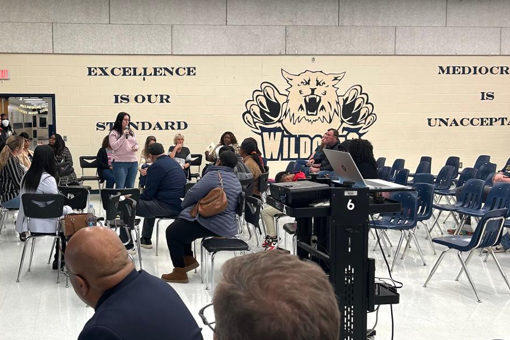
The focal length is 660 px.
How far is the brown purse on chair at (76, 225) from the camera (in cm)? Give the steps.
Endpoints: (62, 223), (87, 223)
True size ~ 20.1 cm
Apparent size = 87 - 62 = 25 px
Distance = focal length * true size / apparent size = 660 * 20.1 / 25 = 530.6 cm
